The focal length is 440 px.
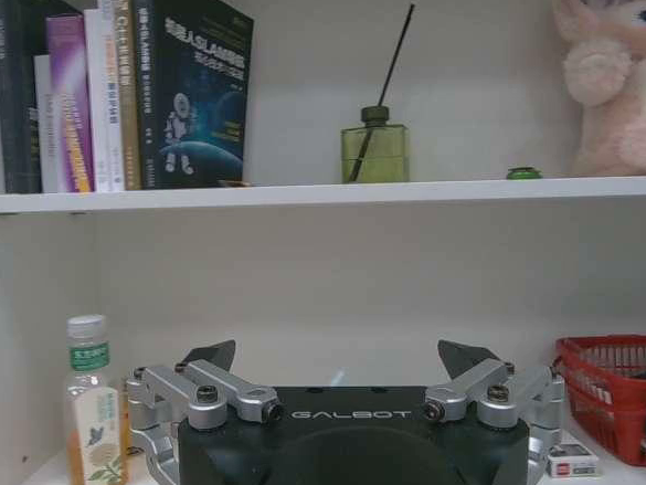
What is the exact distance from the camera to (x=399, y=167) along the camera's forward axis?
1.27 inches

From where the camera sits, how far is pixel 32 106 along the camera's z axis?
0.091 ft

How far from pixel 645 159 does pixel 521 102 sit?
11 millimetres

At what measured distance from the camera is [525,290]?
0.04 m

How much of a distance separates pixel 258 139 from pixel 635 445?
0.04m

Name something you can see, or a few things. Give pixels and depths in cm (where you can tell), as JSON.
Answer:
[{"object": "tea bottle", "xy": [94, 410], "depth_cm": 2.7}, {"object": "small box", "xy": [568, 460]}]

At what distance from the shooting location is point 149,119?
1.05 inches

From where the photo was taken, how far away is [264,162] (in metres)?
0.04

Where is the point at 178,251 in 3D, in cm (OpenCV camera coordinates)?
(-1.3, 0.1, 3.8)

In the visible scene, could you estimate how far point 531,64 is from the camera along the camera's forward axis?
3.5 cm

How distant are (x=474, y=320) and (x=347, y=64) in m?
0.02

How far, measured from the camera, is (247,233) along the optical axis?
3.7 cm

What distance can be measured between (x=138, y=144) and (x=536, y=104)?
3.0 centimetres

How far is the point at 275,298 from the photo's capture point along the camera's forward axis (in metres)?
0.04

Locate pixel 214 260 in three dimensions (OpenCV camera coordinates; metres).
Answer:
(-0.009, 0.002, 0.038)
